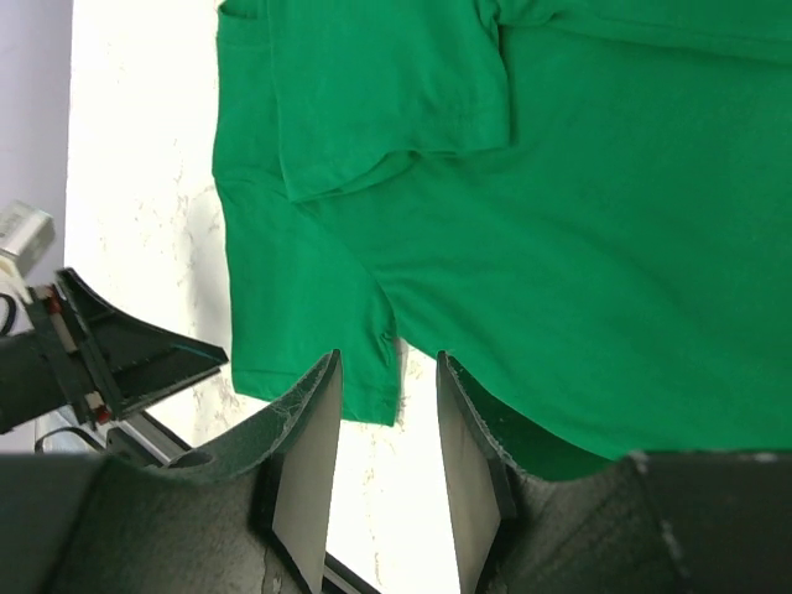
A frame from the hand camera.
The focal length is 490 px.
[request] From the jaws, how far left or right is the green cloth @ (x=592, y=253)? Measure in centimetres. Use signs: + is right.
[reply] +10.0
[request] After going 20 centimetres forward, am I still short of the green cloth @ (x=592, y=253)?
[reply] No.
